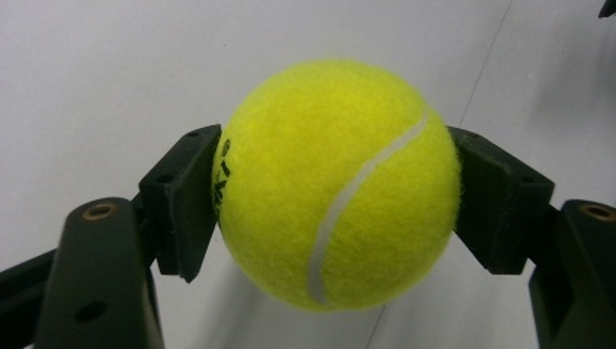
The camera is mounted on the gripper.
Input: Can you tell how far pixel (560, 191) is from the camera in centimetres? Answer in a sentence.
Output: Pixel (560, 191) sits about 17.0 cm away.
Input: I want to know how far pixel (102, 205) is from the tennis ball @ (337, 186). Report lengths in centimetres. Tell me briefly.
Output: Roughly 5.8 cm in a straight line.
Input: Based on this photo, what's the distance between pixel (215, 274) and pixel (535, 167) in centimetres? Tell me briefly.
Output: approx 17.7 cm
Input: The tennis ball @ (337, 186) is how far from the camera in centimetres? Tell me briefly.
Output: Approximately 5.4 cm.
